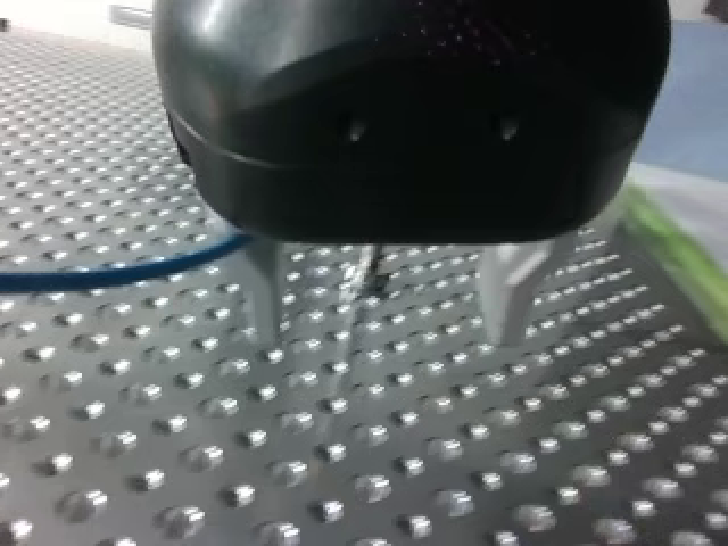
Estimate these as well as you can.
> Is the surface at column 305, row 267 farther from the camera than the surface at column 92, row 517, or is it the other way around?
the surface at column 305, row 267
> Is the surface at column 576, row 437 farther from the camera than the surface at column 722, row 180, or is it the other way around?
the surface at column 722, row 180
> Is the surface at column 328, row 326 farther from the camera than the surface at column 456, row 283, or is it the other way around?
the surface at column 456, row 283
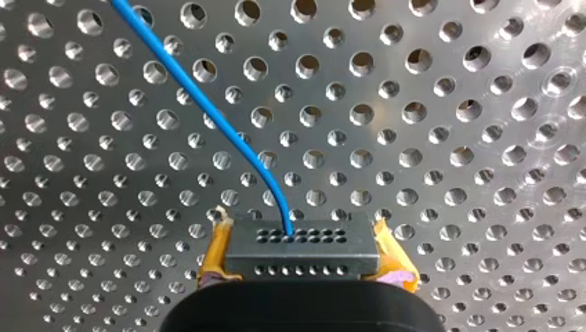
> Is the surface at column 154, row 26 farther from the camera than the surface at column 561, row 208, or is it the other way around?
the surface at column 561, row 208
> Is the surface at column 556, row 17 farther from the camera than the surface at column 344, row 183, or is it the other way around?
the surface at column 344, row 183
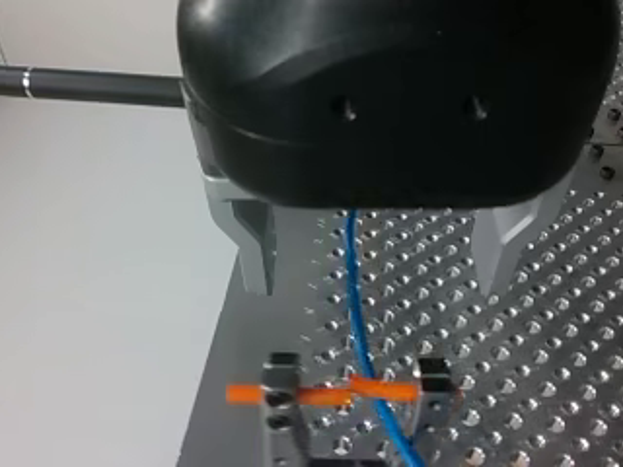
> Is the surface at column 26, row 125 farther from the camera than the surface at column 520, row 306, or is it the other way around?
the surface at column 26, row 125
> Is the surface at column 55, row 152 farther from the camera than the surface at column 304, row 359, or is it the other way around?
the surface at column 55, row 152
